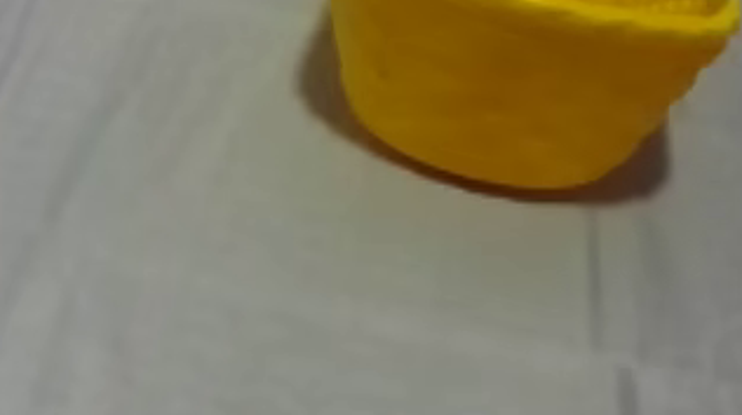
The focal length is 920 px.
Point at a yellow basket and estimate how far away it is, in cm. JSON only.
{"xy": [534, 1], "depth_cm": 31.7}
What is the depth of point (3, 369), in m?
0.28
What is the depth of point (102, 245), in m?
0.33
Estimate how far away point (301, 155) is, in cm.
39.1
